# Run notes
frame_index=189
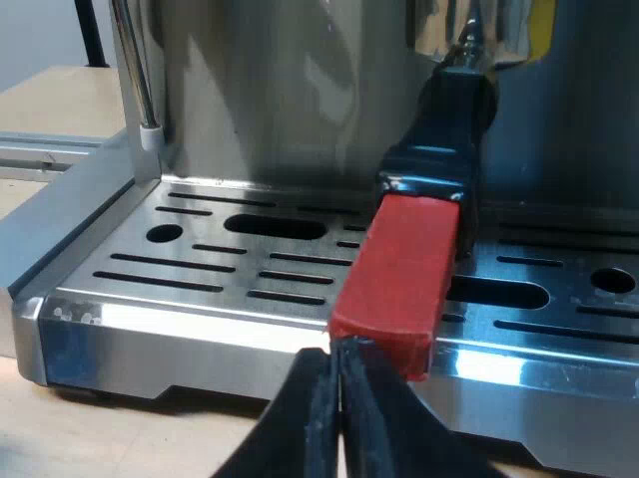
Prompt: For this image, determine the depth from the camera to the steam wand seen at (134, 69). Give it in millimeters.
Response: approximately 319 millimeters

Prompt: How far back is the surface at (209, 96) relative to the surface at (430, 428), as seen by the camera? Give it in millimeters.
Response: approximately 241 millimeters

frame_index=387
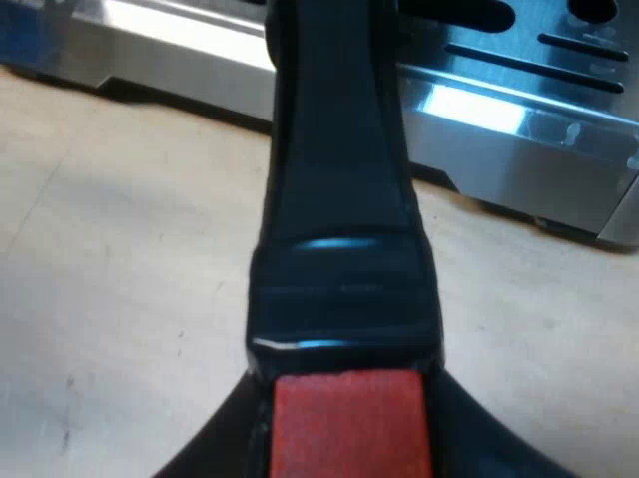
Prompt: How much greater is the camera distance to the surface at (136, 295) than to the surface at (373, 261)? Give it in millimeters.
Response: approximately 173 millimeters

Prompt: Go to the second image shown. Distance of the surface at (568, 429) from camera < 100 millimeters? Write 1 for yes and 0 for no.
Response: 0

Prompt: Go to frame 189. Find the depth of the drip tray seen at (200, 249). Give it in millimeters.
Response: approximately 287 millimeters

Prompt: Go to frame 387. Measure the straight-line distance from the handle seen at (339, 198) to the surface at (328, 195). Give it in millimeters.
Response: approximately 2 millimeters

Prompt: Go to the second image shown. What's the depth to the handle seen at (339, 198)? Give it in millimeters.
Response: approximately 94 millimeters

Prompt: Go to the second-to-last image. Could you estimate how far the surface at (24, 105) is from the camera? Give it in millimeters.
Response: approximately 695 millimeters

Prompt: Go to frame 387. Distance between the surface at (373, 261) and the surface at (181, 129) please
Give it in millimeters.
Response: approximately 235 millimeters

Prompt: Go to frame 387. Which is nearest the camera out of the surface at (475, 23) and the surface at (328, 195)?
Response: the surface at (328, 195)

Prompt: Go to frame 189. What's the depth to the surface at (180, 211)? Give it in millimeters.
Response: approximately 317 millimeters

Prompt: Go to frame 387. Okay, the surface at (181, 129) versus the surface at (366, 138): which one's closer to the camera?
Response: the surface at (366, 138)

